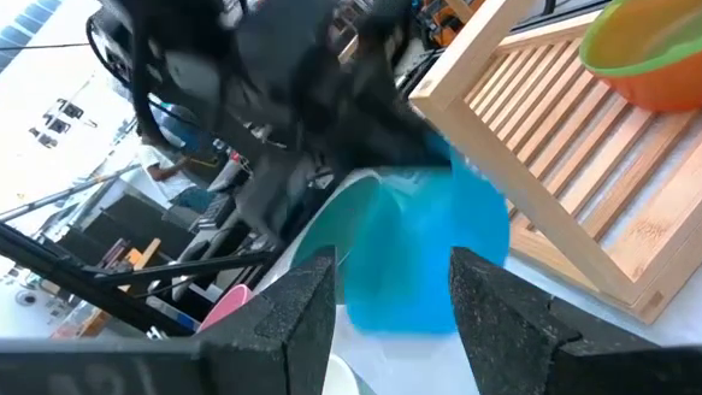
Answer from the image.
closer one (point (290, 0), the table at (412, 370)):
point (290, 0)
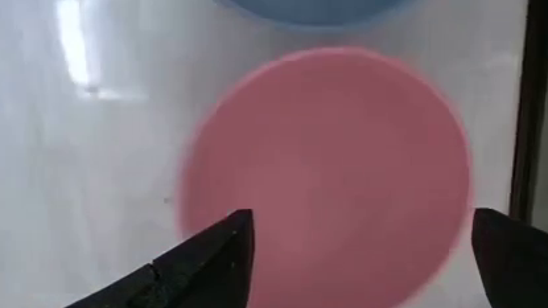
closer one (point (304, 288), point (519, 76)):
point (304, 288)
